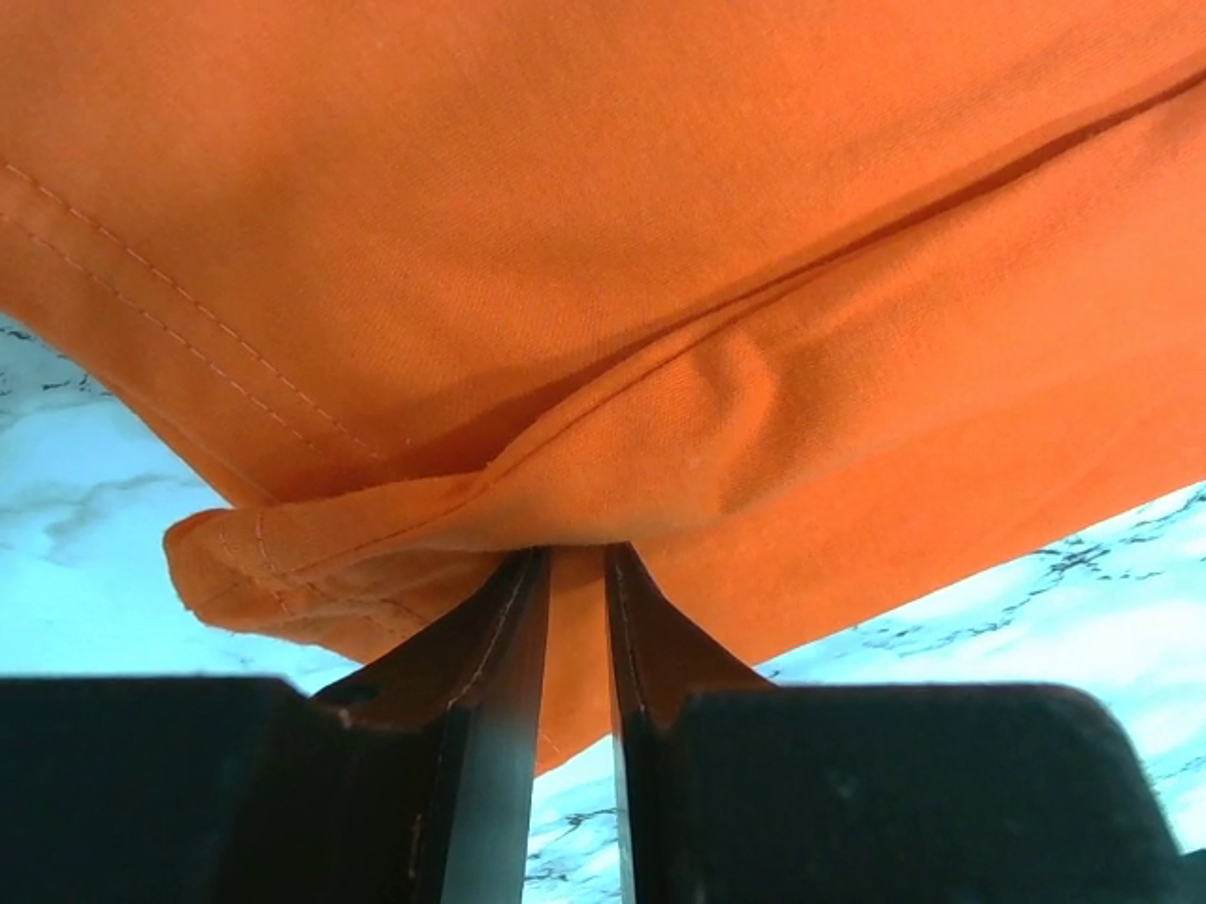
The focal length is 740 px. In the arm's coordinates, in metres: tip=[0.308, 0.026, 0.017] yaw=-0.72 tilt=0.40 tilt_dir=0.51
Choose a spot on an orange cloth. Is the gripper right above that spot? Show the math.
Orange cloth: pixel (805, 300)
Where the gripper would land: (576, 553)
Gap right in the picture ≈ 0.037 m
Gap up in the picture ≈ 0.053 m
Picture right, in the arm's axes = (cos(yaw), sin(yaw)) = (cos(-0.72), sin(-0.72)) = (0.752, -0.659)
Picture up, in the arm's axes = (-sin(yaw), cos(yaw)) = (0.659, 0.752)
Move = gap right · picture right + gap up · picture up = 0.037 · (0.752, -0.659) + 0.053 · (0.659, 0.752) = (0.063, 0.015) m
Goal = tip + move = (0.308, 0.026) + (0.063, 0.015) = (0.371, 0.041) m
Length of the move = √(0.063² + 0.015²) = 0.065 m
Lined up (within 0.02 m)? 0.065 ≥ 0.02, so no
